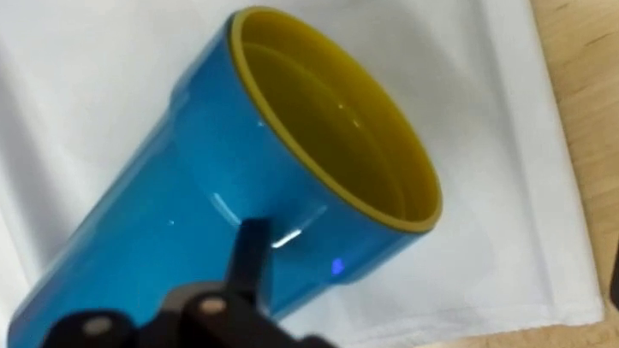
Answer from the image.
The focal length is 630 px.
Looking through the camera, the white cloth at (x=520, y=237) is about 9.1 inches away.
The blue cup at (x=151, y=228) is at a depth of 6.8 inches.
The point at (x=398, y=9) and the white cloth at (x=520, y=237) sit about 3.8 inches from each other.
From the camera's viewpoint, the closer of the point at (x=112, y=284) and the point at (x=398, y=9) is the point at (x=112, y=284).
